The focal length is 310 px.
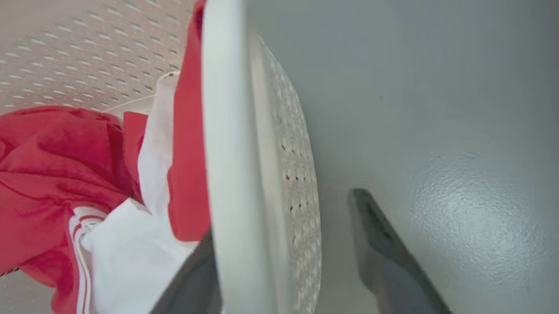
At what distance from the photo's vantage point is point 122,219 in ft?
0.532

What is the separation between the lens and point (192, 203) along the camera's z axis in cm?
13.0

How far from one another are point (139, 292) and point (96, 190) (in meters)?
0.063

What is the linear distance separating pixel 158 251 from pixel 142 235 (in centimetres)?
1.2

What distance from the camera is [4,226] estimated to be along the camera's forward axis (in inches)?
6.90

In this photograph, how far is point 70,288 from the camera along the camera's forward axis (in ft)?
0.581

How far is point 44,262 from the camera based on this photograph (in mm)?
182

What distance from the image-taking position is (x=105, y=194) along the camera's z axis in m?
0.179

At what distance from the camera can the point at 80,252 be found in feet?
0.545

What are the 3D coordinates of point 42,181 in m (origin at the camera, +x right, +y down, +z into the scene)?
(-0.131, 0.014, 0.172)

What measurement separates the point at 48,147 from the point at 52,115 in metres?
0.022

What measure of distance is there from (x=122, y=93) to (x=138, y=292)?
0.432 ft

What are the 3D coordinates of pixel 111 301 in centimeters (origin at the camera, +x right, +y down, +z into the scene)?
(-9.1, 7.9, 16.5)

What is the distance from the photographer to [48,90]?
0.204m

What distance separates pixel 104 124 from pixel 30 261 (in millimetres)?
94

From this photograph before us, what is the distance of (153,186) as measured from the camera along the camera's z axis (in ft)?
0.542

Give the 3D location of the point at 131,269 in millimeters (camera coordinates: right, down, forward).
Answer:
(-78, 60, 161)
